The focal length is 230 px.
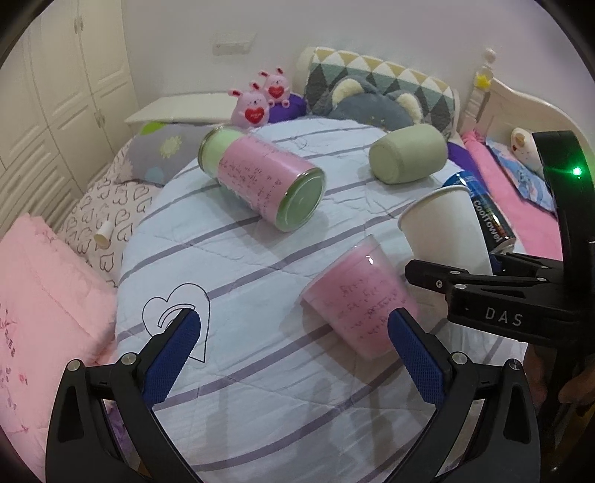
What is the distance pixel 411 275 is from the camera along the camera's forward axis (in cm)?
15.2

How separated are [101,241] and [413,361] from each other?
0.998 metres

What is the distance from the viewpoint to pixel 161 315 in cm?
16.1

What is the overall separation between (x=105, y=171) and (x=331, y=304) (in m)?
1.895

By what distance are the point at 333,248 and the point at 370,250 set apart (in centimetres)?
7.6

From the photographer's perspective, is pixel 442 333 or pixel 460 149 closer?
pixel 442 333

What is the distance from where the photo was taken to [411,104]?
26.28 inches

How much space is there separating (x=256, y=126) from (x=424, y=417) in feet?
2.291

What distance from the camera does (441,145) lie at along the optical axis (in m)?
0.245

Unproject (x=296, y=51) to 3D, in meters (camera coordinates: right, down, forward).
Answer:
(0.021, -0.957, 0.838)

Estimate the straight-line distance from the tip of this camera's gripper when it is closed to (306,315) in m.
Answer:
0.049

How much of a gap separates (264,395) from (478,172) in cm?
93.7

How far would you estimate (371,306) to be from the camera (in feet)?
0.421

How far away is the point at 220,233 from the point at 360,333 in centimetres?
15.5

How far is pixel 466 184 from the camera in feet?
0.679

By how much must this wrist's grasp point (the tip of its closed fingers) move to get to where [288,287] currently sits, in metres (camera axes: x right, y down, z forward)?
(-0.003, 0.001, 0.056)

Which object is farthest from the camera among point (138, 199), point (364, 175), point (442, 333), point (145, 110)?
point (145, 110)

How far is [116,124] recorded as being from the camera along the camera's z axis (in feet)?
3.830

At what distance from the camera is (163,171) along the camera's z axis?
87.4 cm

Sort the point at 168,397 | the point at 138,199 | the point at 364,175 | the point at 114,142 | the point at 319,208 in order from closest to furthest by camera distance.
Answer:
the point at 168,397 → the point at 319,208 → the point at 364,175 → the point at 138,199 → the point at 114,142

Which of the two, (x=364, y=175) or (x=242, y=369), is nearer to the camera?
(x=242, y=369)

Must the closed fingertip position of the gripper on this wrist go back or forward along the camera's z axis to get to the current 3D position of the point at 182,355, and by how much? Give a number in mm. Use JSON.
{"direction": "back", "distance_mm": 45}

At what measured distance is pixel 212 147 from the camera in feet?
0.697

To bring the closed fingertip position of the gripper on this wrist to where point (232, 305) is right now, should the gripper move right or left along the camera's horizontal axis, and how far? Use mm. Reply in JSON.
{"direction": "left", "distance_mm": 48}

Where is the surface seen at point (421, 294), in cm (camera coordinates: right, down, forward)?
(12.1, 4.7, 18.7)

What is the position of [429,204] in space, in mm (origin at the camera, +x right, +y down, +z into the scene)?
(96, -28, 139)

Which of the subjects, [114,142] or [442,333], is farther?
[114,142]
